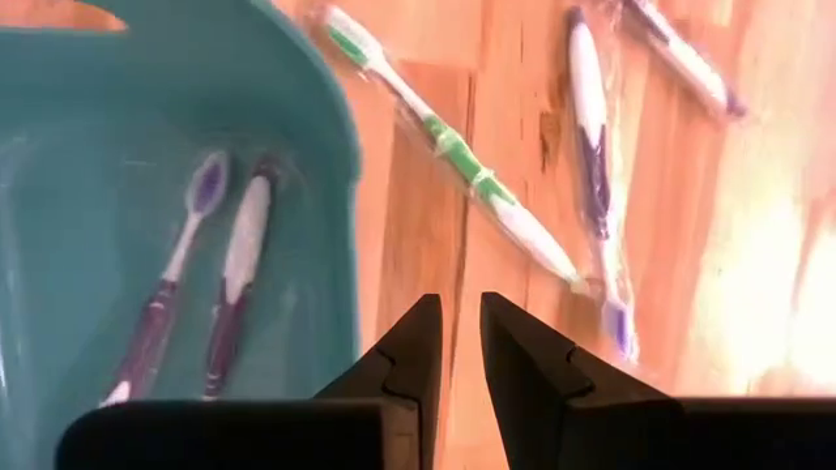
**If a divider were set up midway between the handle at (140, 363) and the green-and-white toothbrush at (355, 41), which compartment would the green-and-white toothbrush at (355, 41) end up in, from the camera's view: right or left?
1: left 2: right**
2

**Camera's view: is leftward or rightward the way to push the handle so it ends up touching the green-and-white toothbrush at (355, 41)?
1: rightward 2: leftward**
1

